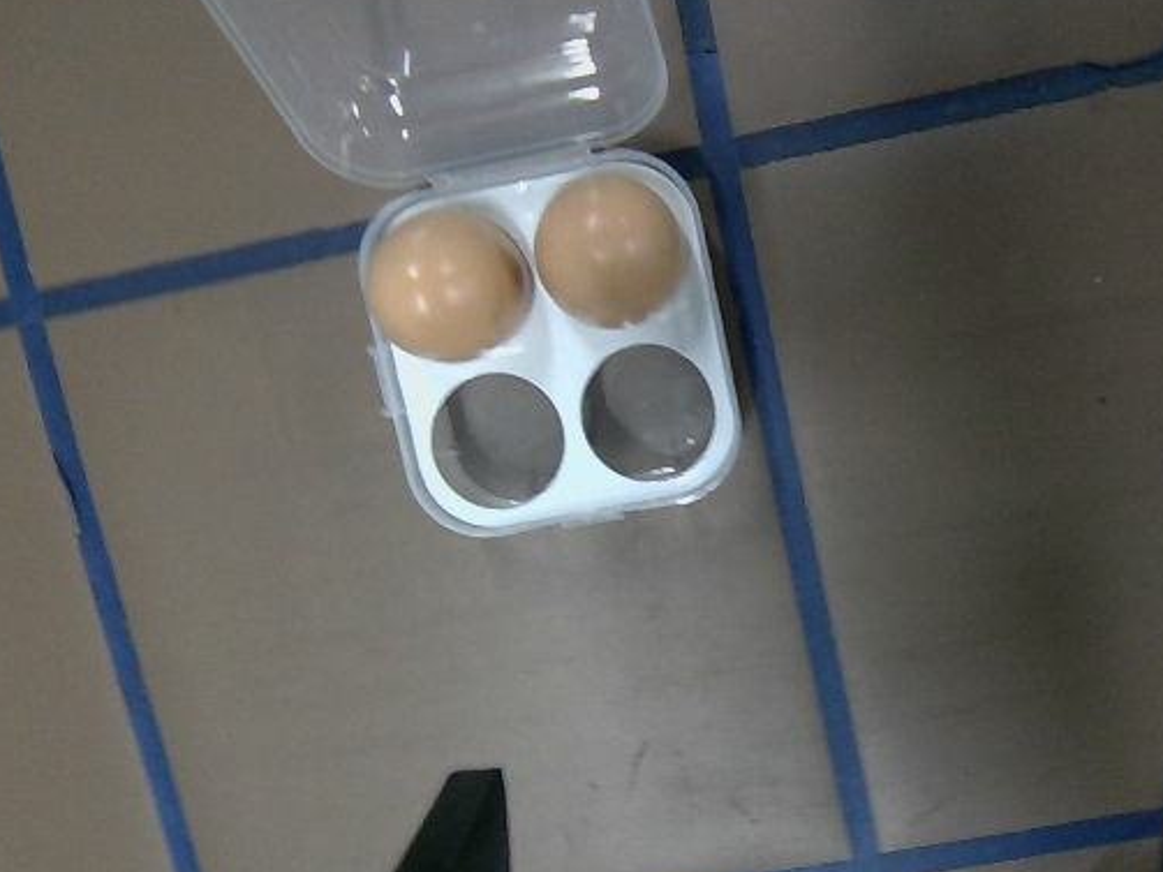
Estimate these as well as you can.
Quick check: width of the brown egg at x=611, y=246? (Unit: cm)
Probably around 3.9 centimetres.
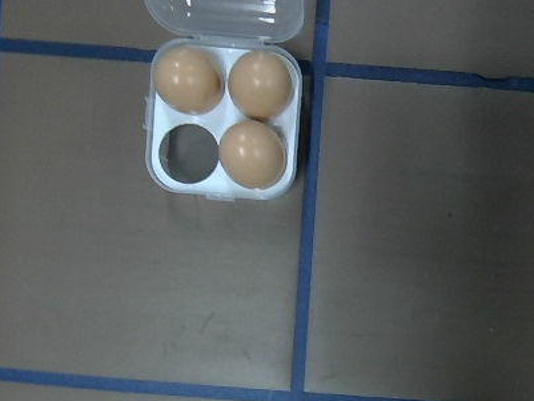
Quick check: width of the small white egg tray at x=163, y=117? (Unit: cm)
Probably around 10.3 centimetres.
